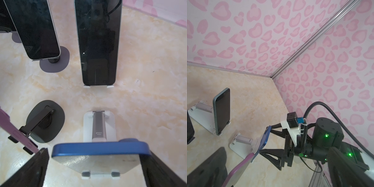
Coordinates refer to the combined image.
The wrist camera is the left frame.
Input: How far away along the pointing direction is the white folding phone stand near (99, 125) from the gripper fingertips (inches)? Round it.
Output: ~3 inches
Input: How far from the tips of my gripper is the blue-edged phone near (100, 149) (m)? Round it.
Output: ~0.03 meters
